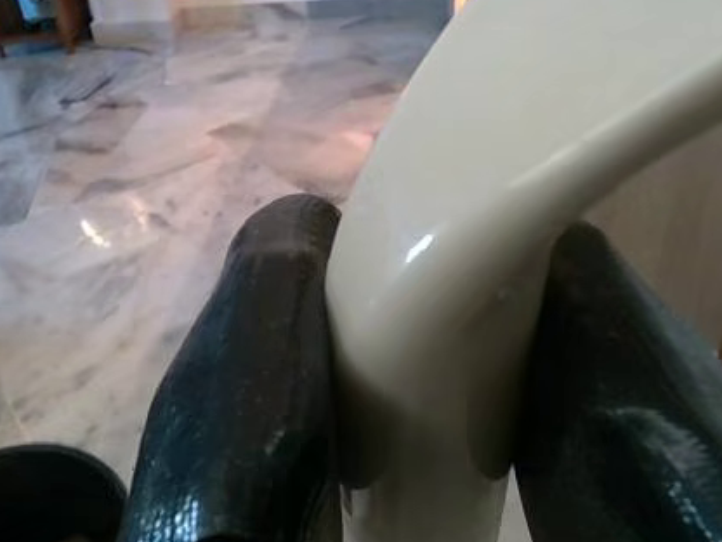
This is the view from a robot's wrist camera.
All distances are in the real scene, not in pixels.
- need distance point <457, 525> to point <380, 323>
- 1.3 inches
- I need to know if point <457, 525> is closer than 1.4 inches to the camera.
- nope
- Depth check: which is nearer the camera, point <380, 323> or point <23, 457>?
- point <380, 323>
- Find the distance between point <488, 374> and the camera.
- 2.5 inches
